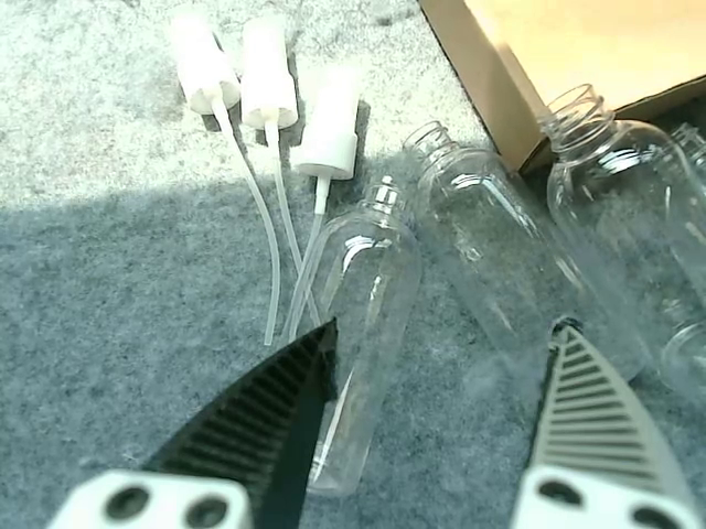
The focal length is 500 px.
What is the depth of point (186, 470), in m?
0.082
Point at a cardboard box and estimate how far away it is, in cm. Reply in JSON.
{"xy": [533, 50], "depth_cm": 21.7}
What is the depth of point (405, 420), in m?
0.197
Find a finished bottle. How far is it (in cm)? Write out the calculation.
Location: (489, 231)
Endpoints: (459, 292), (554, 236)
Span in pixels = √((554 - 459)² + (292 - 236)²) = 110 px
True span ≈ 4.3 cm
Depth = focal length × true span / span in pixels = 500 × 4.3 / 110 = 19.5 cm
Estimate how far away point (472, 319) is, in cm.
20.2
